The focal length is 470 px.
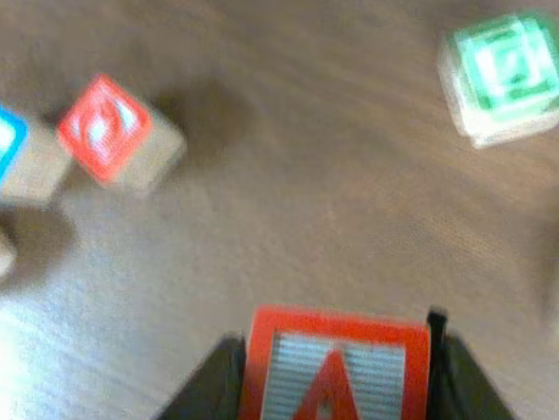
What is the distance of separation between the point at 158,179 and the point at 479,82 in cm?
13.5

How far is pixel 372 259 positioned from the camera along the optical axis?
18.1cm

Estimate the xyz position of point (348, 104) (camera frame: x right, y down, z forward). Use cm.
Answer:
(2.9, -4.4, 19.0)

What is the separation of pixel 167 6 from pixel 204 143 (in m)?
0.069

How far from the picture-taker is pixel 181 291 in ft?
0.651

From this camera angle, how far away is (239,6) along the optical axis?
207 millimetres

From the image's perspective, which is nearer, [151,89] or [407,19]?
[407,19]

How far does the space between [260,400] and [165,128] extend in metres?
0.144

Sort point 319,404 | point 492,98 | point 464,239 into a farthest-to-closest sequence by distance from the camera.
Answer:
point 464,239 → point 492,98 → point 319,404

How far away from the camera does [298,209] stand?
19.1 centimetres

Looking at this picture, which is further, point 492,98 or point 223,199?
point 223,199

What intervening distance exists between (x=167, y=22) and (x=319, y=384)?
19.1 cm

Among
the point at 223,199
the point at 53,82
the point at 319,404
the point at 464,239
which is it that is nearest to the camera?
the point at 319,404

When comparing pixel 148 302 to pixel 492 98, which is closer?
pixel 492 98

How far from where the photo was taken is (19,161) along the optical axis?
0.194m

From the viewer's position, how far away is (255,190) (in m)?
0.196

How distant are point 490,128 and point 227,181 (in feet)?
0.348

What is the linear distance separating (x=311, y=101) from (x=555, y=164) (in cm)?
9.9

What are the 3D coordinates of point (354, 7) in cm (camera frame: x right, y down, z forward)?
(3.2, -8.6, 19.4)

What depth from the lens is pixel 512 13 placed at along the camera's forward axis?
0.178 meters

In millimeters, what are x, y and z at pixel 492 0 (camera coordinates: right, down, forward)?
(87, -85, 180)

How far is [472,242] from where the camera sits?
173mm

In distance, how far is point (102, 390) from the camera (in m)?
0.202
